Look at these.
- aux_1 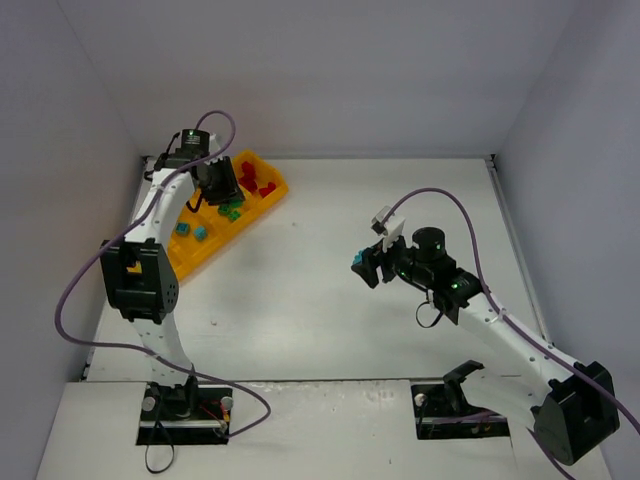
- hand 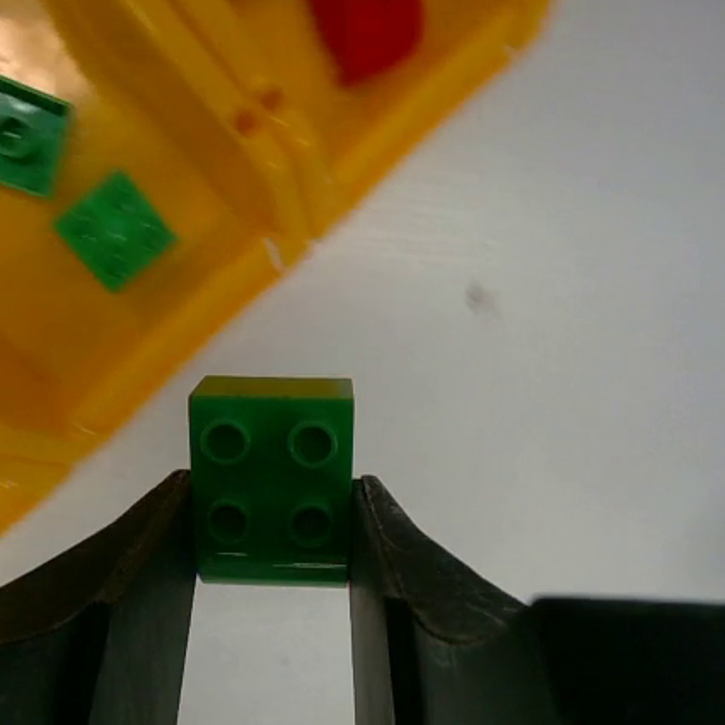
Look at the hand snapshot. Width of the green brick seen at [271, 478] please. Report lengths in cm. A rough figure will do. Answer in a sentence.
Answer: I'd put it at 3 centimeters.
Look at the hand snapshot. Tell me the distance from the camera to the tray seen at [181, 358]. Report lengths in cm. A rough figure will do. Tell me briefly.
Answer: Close to 24 centimeters.
